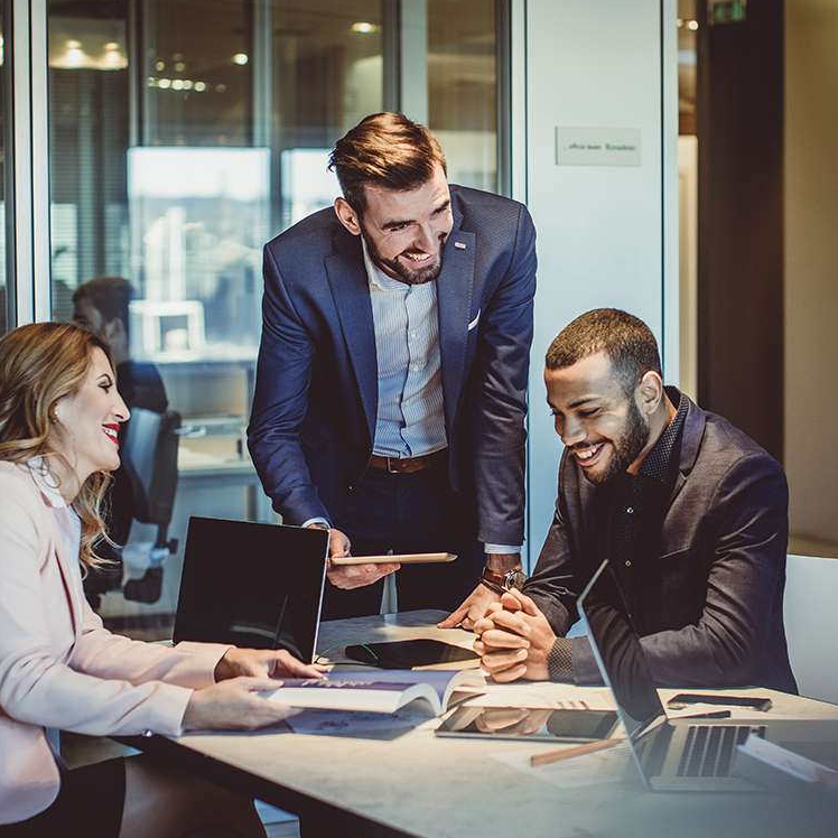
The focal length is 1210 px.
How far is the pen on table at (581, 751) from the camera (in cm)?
164.6
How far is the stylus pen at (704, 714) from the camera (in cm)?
178.3
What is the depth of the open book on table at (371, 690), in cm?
184.2
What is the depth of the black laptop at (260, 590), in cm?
212.5
